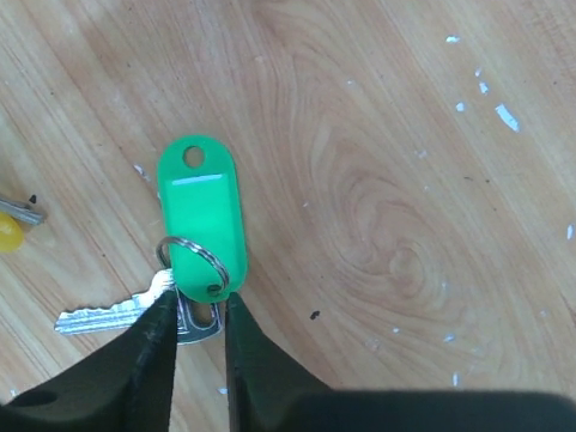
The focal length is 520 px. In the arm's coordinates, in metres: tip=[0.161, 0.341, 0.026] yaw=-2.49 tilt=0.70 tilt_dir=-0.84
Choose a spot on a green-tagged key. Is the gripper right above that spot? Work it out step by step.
Green-tagged key: at (198, 183)
Going straight down, the gripper lands at: (199, 305)
Gap right in the image ≈ 0.000 m
Gap up in the image ≈ 0.035 m
Image right, in the arm's axes = (cos(yaw), sin(yaw)) = (cos(-2.49), sin(-2.49)) = (-0.795, -0.606)
Image up, in the arm's axes = (-sin(yaw), cos(yaw)) = (0.606, -0.795)
Move = gap right × image right + gap up × image up = 0.000 × (-0.795, -0.606) + 0.035 × (0.606, -0.795) = (0.021, -0.028) m
Target = tip + move = (0.161, 0.341) + (0.021, -0.028) = (0.182, 0.313) m
Length of the move = √(0.021² + (-0.028)²) = 0.035 m
Lined up (within 0.02 m)? 0.035 ≥ 0.02, so no
